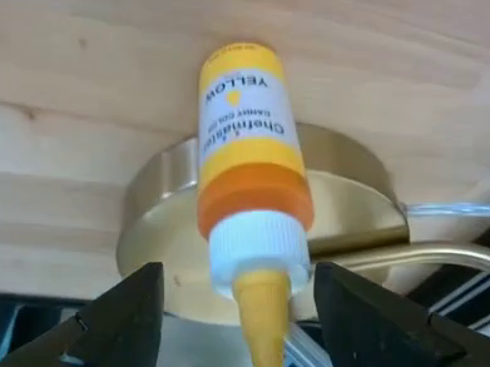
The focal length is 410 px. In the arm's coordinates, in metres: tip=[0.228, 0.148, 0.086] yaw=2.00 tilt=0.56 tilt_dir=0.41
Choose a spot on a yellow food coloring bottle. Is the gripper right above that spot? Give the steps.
Yellow food coloring bottle: pixel (241, 117)
Going straight down, the gripper lands at: (249, 285)
Offset right in the image ≈ -0.002 m
Offset up in the image ≈ 0.015 m
Image right, in the arm's axes = (cos(yaw), sin(yaw)) = (cos(2.00), sin(2.00)) = (-0.416, 0.909)
Image up, in the arm's axes = (-sin(yaw), cos(yaw)) = (-0.909, -0.416)
Move = offset right × image right + offset up × image up = -0.002 × (-0.416, 0.909) + 0.015 × (-0.909, -0.416) = (-0.013, -0.008) m
New position = tip + move = (0.228, 0.148) + (-0.013, -0.008) = (0.215, 0.140) m
Length of the move = √((-0.013)² + (-0.008)²) = 0.015 m
Lined up (within 0.02 m)? 0.015 < 0.02, so yes
